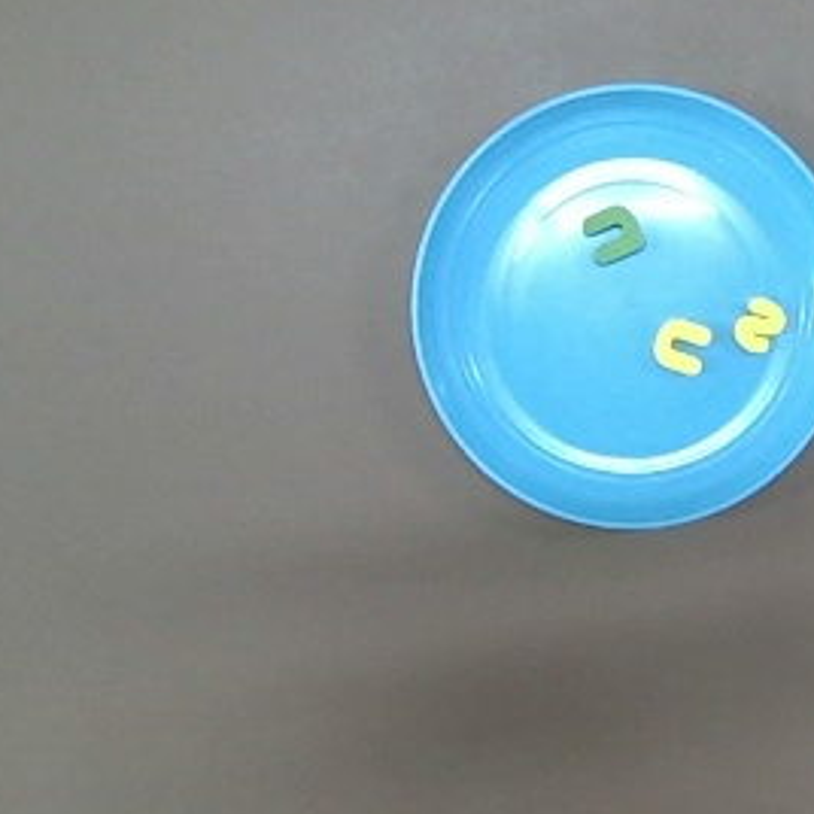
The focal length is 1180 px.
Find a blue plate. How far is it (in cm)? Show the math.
Pixel: (599, 417)
Endpoints: (634, 86), (634, 526)
Span in the image = 526 - 86 = 440 px
Real span ≈ 19.6 cm
Distance from the camera = focal length · real span / span in the image = 1180 · 19.6 / 440 = 52.6 cm
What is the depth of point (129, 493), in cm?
56.2
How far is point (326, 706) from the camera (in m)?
0.575
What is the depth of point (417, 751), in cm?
57.8
